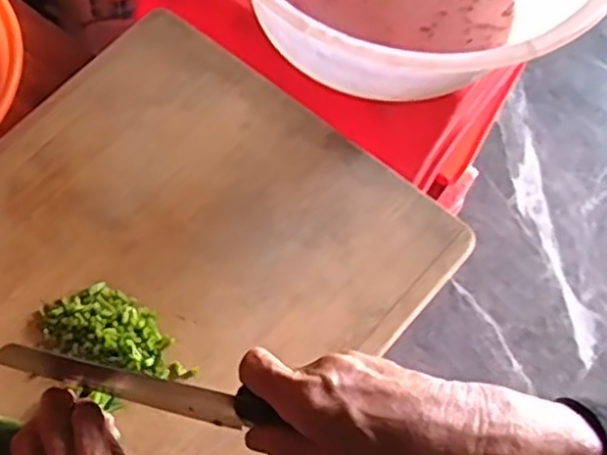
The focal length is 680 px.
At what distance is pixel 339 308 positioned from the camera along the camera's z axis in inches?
18.85

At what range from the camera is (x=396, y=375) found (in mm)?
343

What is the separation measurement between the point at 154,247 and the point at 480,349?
67.3cm

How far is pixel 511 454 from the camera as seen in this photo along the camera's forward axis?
315mm

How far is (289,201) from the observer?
1.701 ft

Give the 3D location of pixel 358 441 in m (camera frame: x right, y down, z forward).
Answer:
(0.025, 0.100, 0.320)

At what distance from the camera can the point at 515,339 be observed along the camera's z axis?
1.070m

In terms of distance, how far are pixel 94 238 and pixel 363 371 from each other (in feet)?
0.756

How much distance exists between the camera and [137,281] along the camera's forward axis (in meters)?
0.465

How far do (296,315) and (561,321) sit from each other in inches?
29.35

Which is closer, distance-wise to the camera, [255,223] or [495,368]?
[255,223]

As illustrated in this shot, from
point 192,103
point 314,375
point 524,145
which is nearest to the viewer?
point 314,375

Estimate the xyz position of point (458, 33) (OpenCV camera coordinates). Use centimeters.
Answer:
(11.4, -14.7, 61.0)

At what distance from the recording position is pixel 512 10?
63.1cm

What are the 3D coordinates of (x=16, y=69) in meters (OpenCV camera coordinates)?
(-0.231, -0.127, 0.537)

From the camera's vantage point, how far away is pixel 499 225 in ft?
3.849

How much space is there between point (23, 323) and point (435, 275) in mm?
286

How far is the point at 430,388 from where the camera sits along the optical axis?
33.7cm

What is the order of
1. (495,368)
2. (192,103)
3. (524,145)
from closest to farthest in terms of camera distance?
(192,103) → (495,368) → (524,145)

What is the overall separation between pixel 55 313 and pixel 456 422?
26.2 cm

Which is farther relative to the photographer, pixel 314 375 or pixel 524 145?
pixel 524 145

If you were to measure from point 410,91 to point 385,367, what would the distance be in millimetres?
253
